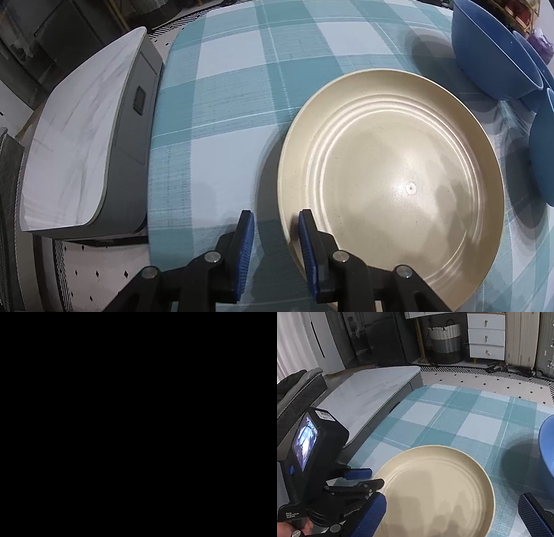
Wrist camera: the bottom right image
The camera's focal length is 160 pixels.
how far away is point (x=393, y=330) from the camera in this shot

That's 1.590 m.

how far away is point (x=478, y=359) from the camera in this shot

That's 1.510 m.

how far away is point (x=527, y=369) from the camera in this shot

That's 1.198 m.

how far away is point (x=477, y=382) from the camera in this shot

That's 1.249 m.

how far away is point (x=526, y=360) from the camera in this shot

That's 1.147 m.

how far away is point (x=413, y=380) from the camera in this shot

That's 0.797 m.

